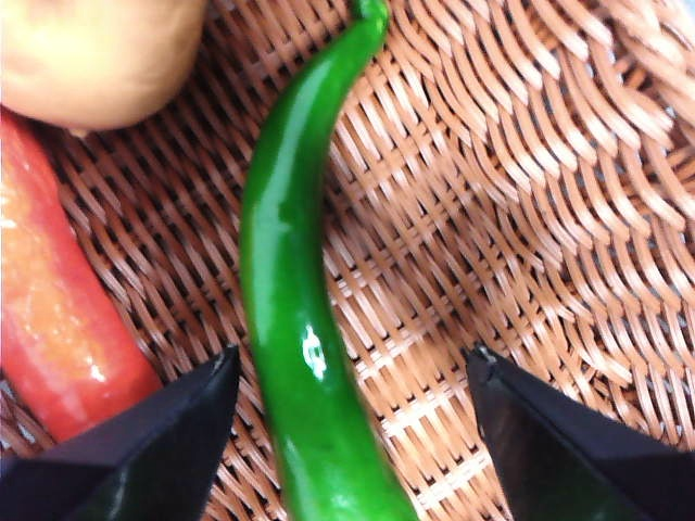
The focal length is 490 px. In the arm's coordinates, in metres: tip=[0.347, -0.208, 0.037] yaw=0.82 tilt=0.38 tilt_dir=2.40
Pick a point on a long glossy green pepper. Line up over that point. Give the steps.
Long glossy green pepper: at (291, 315)
Where the gripper would land: (355, 360)
Offset right in the picture ≈ -0.015 m
Offset up in the picture ≈ 0.013 m
Picture right, in the arm's axes = (cos(yaw), sin(yaw)) = (cos(0.82), sin(0.82)) = (0.682, 0.731)
Picture up, in the arm's axes = (-sin(yaw), cos(yaw)) = (-0.731, 0.682)
Move = offset right × picture right + offset up × picture up = -0.015 × (0.682, 0.731) + 0.013 × (-0.731, 0.682) = (-0.020, -0.002) m
Goal = tip + move = (0.347, -0.208) + (-0.020, -0.002) = (0.327, -0.210) m
Length of the move = √((-0.020)² + (-0.002)²) = 0.02010 m
Lined up before the move (within 0.02 m)? 0.02010 ≥ 0.02, so no
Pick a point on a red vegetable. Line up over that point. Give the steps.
Red vegetable: at (54, 315)
Where the gripper would land: (355, 360)
Offset right in the picture ≈ -0.070 m
Offset up in the picture ≈ 0.014 m
Picture right, in the arm's axes = (cos(yaw), sin(yaw)) = (cos(0.82), sin(0.82)) = (0.682, 0.731)
Picture up, in the arm's axes = (-sin(yaw), cos(yaw)) = (-0.731, 0.682)
Move = offset right × picture right + offset up × picture up = -0.070 × (0.682, 0.731) + 0.014 × (-0.731, 0.682) = (-0.058, -0.042) m
Goal = tip + move = (0.347, -0.208) + (-0.058, -0.042) = (0.289, -0.250) m
Length of the move = √((-0.058)² + (-0.042)²) = 0.072 m
Lined up before the move (within 0.02 m)? 0.072 ≥ 0.02, so no
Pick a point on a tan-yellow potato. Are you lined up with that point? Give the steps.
Tan-yellow potato: at (99, 55)
Where the gripper would land: (355, 360)
Offset right in the picture ≈ -0.050 m
Offset up in the picture ≈ 0.067 m
Picture right, in the arm's axes = (cos(yaw), sin(yaw)) = (cos(0.82), sin(0.82)) = (0.682, 0.731)
Picture up, in the arm's axes = (-sin(yaw), cos(yaw)) = (-0.731, 0.682)
Move = offset right × picture right + offset up × picture up = -0.050 × (0.682, 0.731) + 0.067 × (-0.731, 0.682) = (-0.083, 0.009) m
Goal = tip + move = (0.347, -0.208) + (-0.083, 0.009) = (0.264, -0.199) m
Length of the move = √((-0.083)² + 0.009²) = 0.083 m
Lined up (within 0.02 m)? 0.083 ≥ 0.02, so no
